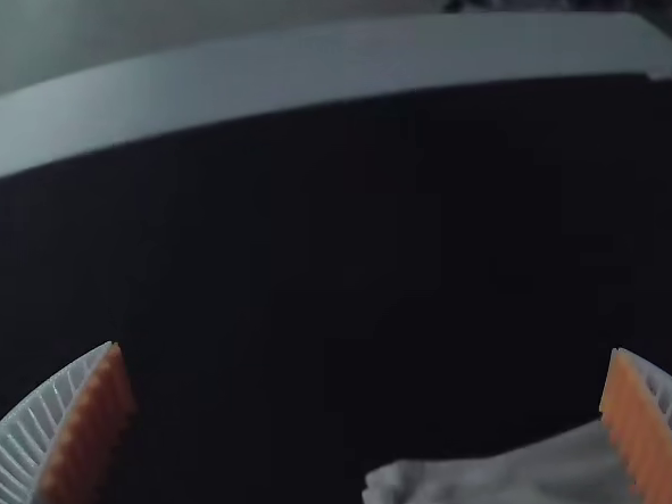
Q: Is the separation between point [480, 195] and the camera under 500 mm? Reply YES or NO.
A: NO.
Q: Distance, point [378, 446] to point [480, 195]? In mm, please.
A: 288 mm.
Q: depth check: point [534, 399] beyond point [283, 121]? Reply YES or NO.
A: NO.
